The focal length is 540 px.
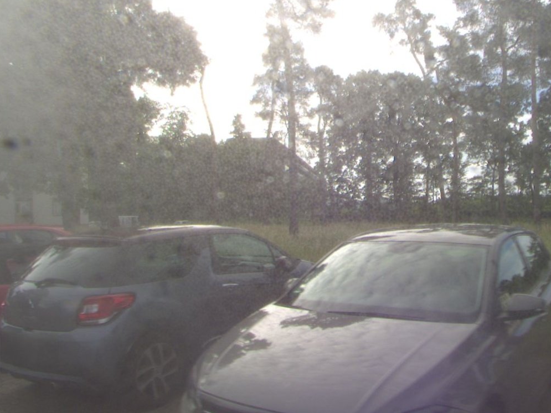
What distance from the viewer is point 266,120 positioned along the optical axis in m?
59.7

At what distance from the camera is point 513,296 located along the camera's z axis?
3.02 metres

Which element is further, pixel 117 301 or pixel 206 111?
pixel 206 111

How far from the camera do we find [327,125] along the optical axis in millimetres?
55296

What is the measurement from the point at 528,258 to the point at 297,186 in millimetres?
24956

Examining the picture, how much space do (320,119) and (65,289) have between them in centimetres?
5262

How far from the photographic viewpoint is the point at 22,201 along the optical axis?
224 feet

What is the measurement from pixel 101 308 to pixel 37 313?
585mm

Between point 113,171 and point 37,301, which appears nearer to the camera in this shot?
point 37,301

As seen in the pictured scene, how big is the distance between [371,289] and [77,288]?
2.36 m

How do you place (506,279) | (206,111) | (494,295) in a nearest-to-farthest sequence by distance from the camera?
(494,295), (506,279), (206,111)

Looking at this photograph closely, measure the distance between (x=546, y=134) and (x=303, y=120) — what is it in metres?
25.4

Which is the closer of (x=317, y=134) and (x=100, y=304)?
(x=100, y=304)

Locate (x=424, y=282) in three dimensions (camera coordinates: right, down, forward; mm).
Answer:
(1206, 585, 4259)

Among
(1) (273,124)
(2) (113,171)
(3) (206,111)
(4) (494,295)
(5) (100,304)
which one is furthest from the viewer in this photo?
(1) (273,124)

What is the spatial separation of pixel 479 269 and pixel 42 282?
3526 mm

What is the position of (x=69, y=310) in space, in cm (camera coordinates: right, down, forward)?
(-158, 79, 444)

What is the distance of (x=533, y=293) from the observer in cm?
359

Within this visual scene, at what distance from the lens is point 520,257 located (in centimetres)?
382

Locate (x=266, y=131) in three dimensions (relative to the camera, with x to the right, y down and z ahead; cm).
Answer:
(-78, -826, 6345)

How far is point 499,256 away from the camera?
3418 mm

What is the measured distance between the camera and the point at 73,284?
4519 millimetres

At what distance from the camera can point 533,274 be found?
394cm
